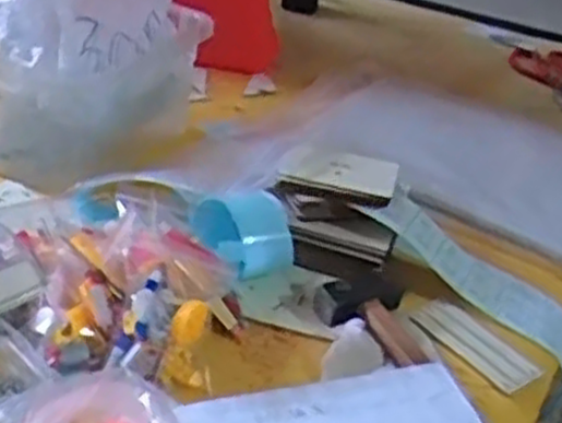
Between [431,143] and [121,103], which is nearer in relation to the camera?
[121,103]

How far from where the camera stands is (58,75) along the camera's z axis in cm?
76.3

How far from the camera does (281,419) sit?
0.570 m

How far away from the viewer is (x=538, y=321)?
0.730m

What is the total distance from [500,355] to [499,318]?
0.135ft

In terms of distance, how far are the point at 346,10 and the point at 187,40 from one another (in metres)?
0.589

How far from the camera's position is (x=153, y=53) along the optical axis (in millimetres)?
807

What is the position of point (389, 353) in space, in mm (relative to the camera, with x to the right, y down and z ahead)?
(80, 105, 647)

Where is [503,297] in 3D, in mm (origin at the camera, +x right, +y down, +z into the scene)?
(187, 73, 742)

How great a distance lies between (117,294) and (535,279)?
40.1 centimetres

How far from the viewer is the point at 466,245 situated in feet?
2.672

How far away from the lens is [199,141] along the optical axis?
0.933 m

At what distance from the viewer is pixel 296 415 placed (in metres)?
0.576

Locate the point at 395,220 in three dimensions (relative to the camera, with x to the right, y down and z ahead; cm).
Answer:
(9.3, 0.7, 71.8)

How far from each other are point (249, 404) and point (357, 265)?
0.187 meters

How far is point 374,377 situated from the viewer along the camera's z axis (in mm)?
616

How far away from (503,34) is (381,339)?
84.7 centimetres

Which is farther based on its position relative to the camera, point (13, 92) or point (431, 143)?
point (431, 143)

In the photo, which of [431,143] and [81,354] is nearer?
[81,354]

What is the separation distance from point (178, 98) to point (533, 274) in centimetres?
38.9

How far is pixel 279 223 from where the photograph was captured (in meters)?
0.706

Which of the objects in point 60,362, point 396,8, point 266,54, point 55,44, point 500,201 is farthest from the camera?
point 396,8

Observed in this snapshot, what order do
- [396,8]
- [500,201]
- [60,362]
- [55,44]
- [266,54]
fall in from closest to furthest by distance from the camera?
1. [60,362]
2. [55,44]
3. [500,201]
4. [266,54]
5. [396,8]
